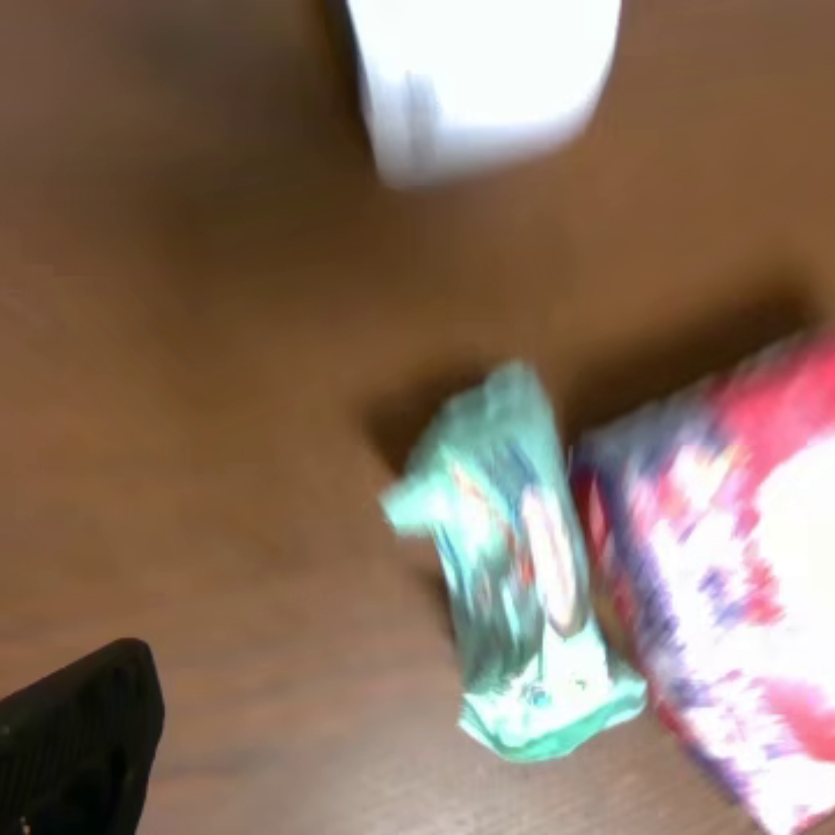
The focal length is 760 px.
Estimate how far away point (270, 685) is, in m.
0.243
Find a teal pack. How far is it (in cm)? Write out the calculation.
Pixel: (481, 497)
Endpoints: (449, 404), (567, 753)
Span in pixels = √((567 − 449)² + (753 − 404)²) = 368 px
Physical span ≈ 11.1 cm
Distance from the camera = focal length × physical span ÷ span in pixels = 760 × 11.1 ÷ 368 = 22.9 cm
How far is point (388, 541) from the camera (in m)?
0.255
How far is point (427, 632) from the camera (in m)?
0.256
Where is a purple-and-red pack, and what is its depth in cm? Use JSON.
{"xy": [796, 532], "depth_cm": 22.3}
